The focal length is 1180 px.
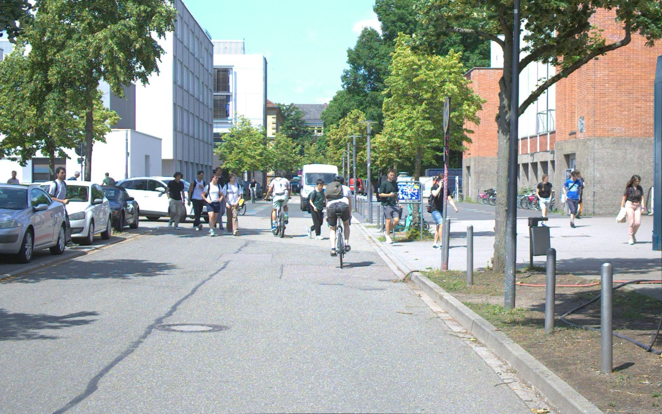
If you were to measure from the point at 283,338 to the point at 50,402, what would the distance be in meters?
3.74

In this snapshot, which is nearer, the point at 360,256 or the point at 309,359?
the point at 309,359

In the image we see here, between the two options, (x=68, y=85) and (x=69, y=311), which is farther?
(x=68, y=85)

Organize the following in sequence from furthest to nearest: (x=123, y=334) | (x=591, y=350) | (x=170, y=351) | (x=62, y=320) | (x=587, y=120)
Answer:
1. (x=587, y=120)
2. (x=62, y=320)
3. (x=123, y=334)
4. (x=170, y=351)
5. (x=591, y=350)

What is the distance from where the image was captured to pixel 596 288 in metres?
15.5

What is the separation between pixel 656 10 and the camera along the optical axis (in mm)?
18538

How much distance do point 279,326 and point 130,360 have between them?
2737 mm

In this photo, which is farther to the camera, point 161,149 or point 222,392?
point 161,149

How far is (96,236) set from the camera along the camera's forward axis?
26.8m

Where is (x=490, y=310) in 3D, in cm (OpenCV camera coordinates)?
(179, 118, 1310)

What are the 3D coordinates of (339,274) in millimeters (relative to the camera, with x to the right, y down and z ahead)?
(191, 1233, 20573)

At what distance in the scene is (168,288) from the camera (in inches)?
676

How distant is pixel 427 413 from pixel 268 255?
17.0m

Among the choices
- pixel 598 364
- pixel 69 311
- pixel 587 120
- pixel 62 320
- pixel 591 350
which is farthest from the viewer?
pixel 587 120

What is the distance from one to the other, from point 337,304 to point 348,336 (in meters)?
3.35

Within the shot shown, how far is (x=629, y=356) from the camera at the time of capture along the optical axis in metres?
9.52

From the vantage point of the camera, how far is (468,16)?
17347 millimetres

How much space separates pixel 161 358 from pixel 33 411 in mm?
2438

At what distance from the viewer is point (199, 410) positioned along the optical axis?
8029mm

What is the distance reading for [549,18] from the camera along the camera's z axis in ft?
57.5

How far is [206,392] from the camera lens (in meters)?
8.75

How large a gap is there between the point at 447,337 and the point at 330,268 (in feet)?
32.6

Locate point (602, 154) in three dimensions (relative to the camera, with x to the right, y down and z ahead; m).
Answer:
(10.77, -1.90, 46.44)
